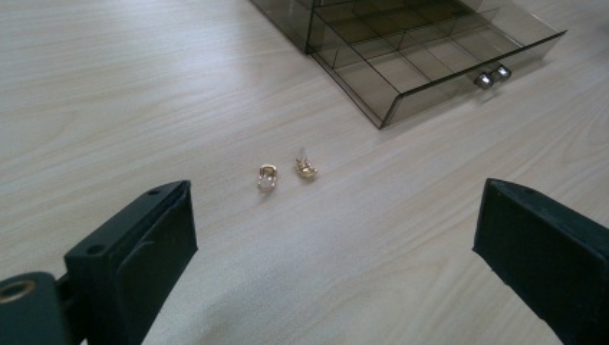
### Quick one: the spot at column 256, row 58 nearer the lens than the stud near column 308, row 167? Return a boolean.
False

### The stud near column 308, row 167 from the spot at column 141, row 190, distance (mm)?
Somewhere around 90 millimeters.

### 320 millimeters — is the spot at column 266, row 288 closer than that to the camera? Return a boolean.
True

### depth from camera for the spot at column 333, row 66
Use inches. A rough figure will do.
It's roughly 9 inches from the lens.

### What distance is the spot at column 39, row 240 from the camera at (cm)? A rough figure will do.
Close to 14 centimeters.

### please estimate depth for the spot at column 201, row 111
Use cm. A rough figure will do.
20 centimeters or so.

